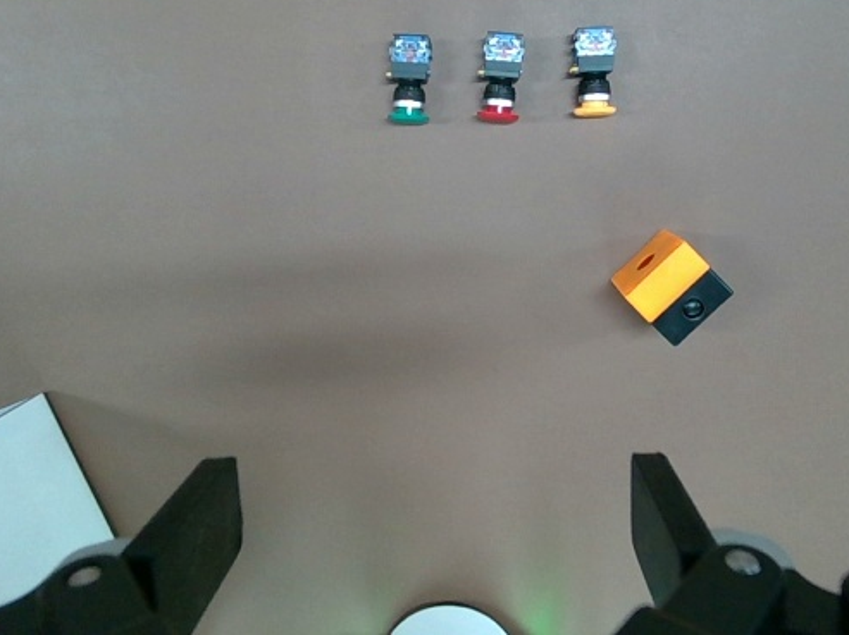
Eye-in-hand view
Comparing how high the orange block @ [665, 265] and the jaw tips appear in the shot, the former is higher.
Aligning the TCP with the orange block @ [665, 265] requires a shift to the right.
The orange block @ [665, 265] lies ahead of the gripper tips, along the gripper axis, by 409mm.
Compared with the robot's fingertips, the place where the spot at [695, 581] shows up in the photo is lower.
